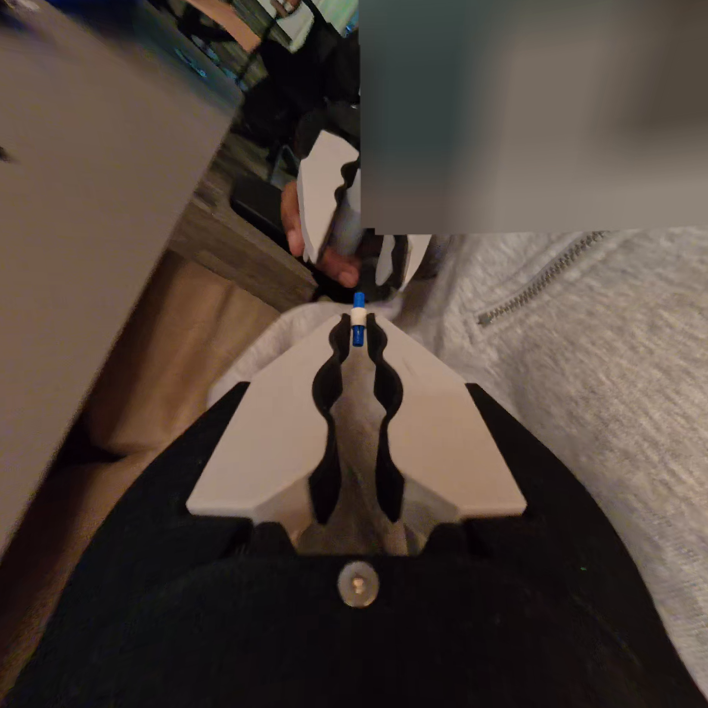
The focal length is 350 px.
Checking the white collar seen at 358,320 against the spot at 72,145, the farther from the camera turns out to be the spot at 72,145.
Between the spot at 29,213 and the spot at 540,458, the more distant from the lens is the spot at 29,213.
Along the camera's viewing axis, the spot at 292,102 is 1.73 m out.
